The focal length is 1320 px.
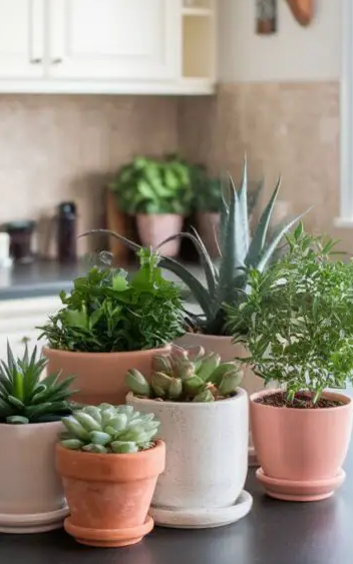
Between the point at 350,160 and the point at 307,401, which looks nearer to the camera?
the point at 307,401

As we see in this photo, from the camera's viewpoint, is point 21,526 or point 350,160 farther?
point 350,160

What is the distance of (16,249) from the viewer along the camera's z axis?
4496 mm

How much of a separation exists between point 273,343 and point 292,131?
293cm

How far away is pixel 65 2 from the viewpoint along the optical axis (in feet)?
13.9

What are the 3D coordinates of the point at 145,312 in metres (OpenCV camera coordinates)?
(-0.04, 0.04, 1.70)

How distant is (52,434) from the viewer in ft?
4.82

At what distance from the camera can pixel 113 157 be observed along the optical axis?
4819 millimetres

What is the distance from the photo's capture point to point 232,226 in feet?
5.87

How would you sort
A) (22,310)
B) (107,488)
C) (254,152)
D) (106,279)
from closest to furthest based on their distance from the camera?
(107,488) → (106,279) → (22,310) → (254,152)

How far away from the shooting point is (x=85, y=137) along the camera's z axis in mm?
4741

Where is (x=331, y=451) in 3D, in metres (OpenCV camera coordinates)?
(0.19, 0.21, 1.63)

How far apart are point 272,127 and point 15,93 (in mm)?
896

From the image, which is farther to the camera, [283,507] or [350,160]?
[350,160]

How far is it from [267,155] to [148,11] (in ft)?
2.11

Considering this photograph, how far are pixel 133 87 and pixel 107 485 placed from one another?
10.3ft

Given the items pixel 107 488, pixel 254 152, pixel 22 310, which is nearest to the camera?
pixel 107 488

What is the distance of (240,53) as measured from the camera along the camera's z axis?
15.2 ft

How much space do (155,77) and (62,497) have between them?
310cm

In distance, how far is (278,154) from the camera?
4523 millimetres

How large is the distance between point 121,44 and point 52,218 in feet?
2.30

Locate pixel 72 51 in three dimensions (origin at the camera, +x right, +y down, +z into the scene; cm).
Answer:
(-34, -75, 425)

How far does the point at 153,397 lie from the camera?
1548 millimetres
